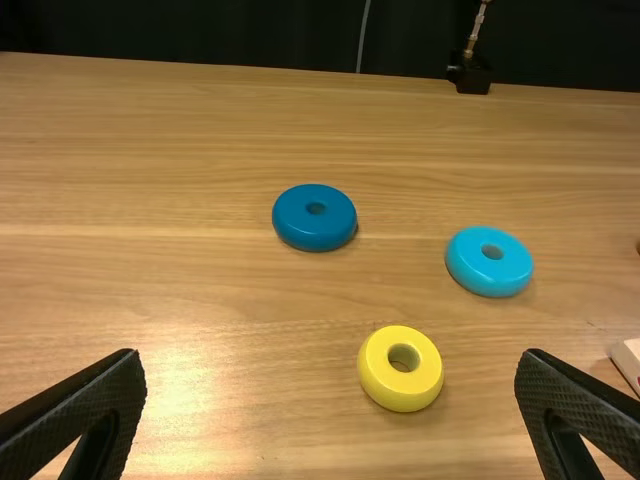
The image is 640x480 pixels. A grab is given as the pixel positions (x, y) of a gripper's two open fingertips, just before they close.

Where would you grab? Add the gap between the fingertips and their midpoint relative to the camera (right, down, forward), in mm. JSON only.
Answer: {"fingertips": [[258, 217], [368, 227]], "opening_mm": 88, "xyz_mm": [-8, -12, 315]}

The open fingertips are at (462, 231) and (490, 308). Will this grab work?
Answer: Yes

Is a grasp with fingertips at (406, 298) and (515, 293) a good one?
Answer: No

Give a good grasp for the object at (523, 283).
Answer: [[434, 242], [539, 293]]

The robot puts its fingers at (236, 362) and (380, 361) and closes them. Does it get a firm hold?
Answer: No

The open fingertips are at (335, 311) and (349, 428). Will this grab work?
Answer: No

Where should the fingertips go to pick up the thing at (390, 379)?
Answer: [[342, 346], [455, 404]]

